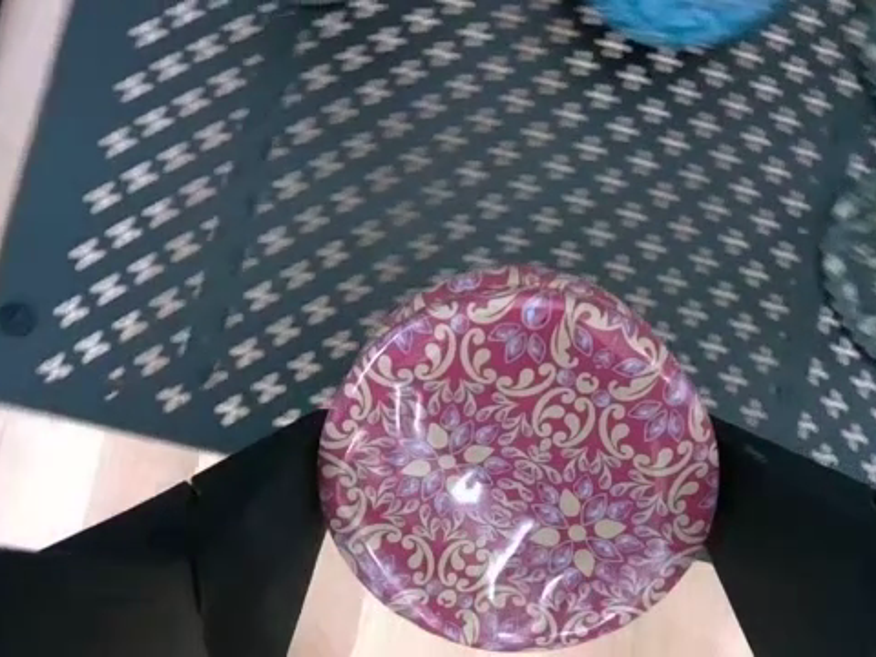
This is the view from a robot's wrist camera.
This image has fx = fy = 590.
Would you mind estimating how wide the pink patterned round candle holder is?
2.3 inches

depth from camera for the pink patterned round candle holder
3.5 inches

